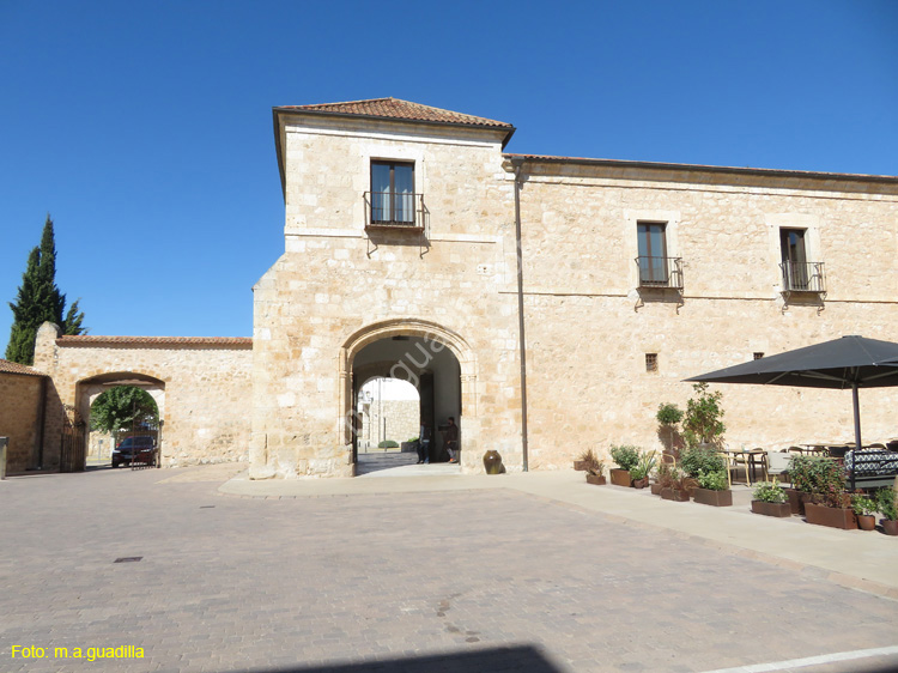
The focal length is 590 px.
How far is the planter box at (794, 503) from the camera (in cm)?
785.2
